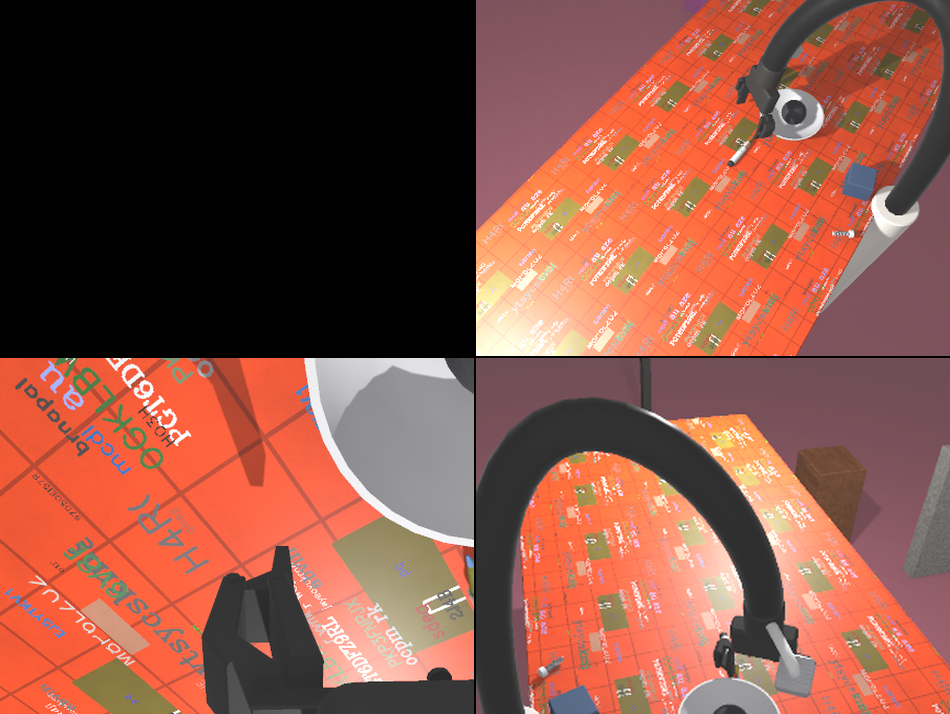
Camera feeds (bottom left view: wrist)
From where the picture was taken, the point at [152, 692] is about 9.5 inches away.
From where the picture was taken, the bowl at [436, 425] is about 5.2 inches away.
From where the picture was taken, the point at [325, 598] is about 7.3 inches away.
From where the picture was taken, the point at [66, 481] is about 6.8 inches away.
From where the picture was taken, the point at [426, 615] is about 7.2 inches away.
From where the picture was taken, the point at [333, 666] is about 8.3 inches away.
